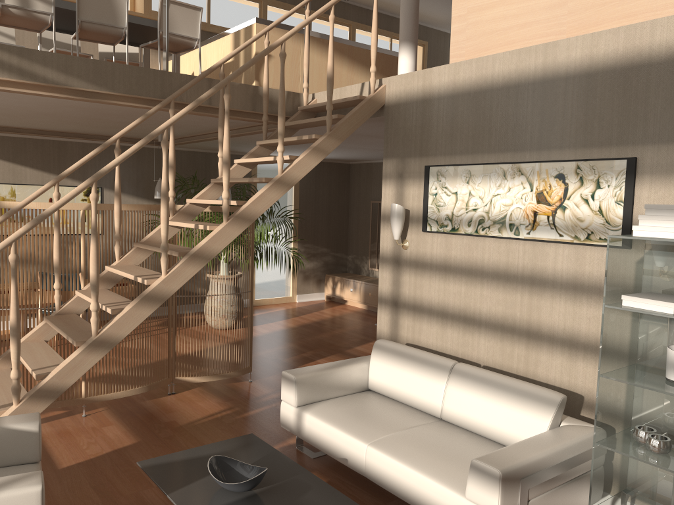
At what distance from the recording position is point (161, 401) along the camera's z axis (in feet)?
16.0

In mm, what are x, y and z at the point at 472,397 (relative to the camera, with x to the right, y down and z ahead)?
(793, 851, 3421)

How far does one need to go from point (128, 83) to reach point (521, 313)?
3317 mm

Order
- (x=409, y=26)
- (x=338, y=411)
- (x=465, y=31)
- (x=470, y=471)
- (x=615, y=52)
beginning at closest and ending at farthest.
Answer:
(x=470, y=471) → (x=615, y=52) → (x=338, y=411) → (x=465, y=31) → (x=409, y=26)

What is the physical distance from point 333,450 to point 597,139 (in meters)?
2.34

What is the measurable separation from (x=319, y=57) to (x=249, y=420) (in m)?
4.20

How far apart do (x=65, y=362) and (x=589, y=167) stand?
10.5ft

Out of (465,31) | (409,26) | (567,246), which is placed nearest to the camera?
(567,246)

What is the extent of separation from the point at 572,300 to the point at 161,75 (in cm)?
344

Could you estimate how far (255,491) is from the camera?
2.83m

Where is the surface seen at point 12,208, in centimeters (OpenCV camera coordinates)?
(-219, -30, 394)

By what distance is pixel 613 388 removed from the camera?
8.98ft

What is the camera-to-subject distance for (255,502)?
8.96 feet

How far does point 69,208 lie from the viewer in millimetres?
4304

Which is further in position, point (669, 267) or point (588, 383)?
point (588, 383)

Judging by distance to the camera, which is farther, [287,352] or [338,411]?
[287,352]

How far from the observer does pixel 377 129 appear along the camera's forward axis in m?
5.50

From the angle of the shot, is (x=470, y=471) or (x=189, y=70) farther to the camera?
(x=189, y=70)

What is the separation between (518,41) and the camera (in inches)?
153

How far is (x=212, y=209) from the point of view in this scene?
5.01m

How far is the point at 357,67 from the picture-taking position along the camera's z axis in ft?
23.2

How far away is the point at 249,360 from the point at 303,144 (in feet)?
9.96

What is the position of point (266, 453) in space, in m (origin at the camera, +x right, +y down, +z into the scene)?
(-0.39, 1.12, 3.26)
